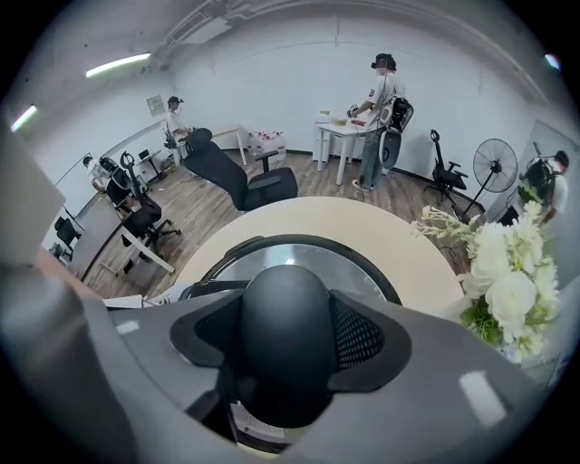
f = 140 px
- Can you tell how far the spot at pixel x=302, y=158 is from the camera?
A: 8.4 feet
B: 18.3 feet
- A
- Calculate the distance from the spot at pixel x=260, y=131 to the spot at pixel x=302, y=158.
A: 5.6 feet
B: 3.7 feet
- B
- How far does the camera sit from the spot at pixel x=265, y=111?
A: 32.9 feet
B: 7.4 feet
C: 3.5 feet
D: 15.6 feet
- B
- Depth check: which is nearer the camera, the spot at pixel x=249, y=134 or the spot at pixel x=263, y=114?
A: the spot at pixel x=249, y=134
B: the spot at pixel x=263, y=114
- B
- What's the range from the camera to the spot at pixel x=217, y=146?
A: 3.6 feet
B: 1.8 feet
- A
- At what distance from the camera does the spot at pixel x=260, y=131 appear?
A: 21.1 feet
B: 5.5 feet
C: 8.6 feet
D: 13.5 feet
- C
